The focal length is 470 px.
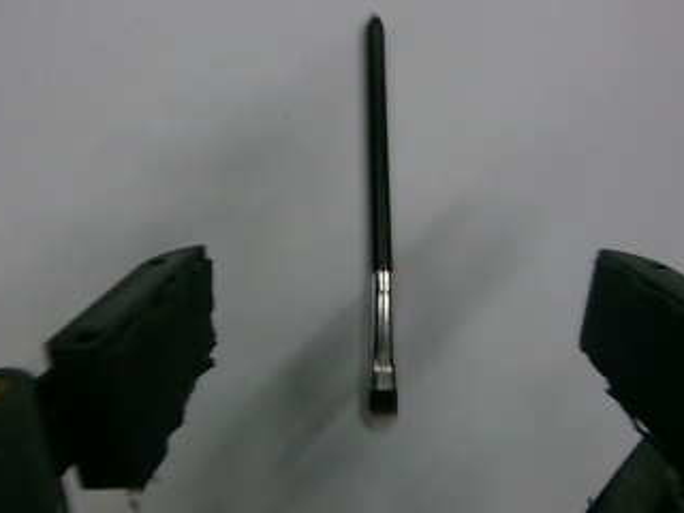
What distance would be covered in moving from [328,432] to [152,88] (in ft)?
0.476

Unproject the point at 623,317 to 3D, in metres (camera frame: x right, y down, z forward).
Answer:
(0.050, 0.011, 0.081)

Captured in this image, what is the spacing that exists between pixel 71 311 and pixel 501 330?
155 millimetres

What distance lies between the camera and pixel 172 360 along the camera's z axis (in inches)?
3.19

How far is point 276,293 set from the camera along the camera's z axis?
0.557ft

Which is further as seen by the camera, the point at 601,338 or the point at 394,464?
the point at 394,464

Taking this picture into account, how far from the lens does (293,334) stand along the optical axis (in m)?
0.168

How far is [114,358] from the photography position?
6.6cm

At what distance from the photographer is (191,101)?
0.181 meters

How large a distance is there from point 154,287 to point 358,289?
99 millimetres

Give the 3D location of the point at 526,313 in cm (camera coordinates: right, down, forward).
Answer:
(7.0, 2.2, 17.4)

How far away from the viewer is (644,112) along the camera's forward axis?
19.1cm

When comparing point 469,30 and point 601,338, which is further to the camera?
point 469,30

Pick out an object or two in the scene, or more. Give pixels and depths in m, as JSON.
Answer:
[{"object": "brush", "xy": [379, 214], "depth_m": 0.174}]

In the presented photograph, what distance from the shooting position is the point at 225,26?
0.187m

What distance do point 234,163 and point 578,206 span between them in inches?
5.36

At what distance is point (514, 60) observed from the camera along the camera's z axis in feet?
0.629

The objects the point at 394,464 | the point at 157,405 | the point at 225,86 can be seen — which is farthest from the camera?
the point at 225,86
